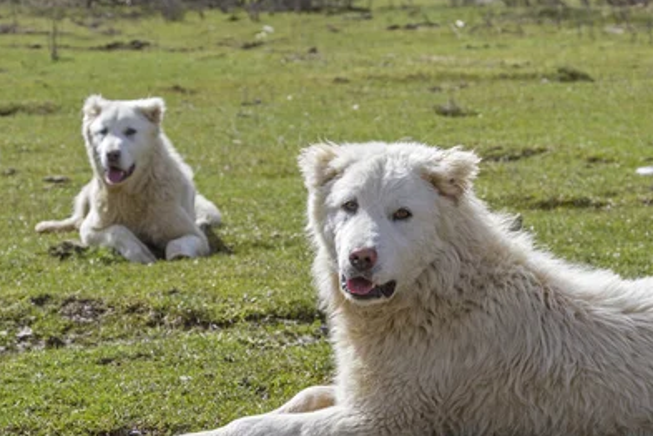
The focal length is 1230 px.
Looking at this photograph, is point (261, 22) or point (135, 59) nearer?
point (135, 59)

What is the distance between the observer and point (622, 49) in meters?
31.7

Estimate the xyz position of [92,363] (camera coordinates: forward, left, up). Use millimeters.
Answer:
(8685, 1637, -1017)

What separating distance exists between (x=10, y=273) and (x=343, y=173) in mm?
5954

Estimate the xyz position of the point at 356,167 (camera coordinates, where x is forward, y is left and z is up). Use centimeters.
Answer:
(669, -16, 28)

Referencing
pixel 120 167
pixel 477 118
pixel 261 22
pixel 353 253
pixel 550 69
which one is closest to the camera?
pixel 353 253

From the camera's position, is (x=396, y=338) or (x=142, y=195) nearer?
(x=396, y=338)

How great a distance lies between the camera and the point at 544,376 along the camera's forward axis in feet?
21.4

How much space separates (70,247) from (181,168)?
1.55 meters

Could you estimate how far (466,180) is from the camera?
6.73 meters

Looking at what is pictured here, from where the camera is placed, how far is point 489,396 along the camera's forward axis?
21.6 feet

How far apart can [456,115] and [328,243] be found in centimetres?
1542

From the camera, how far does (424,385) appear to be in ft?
21.6

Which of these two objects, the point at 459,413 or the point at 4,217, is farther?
the point at 4,217

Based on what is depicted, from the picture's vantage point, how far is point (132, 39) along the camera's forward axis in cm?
3628

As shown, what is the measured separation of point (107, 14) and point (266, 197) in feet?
96.0

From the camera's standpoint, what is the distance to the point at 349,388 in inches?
264

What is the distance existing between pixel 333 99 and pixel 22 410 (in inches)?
690

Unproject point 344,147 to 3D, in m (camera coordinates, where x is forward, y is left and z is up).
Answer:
(6.97, -0.10, 0.40)

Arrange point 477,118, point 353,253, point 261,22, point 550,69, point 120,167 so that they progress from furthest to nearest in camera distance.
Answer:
point 261,22, point 550,69, point 477,118, point 120,167, point 353,253

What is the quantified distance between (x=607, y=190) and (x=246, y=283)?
230 inches

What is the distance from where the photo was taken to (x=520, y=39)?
34.7 metres

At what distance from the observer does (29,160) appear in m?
19.2
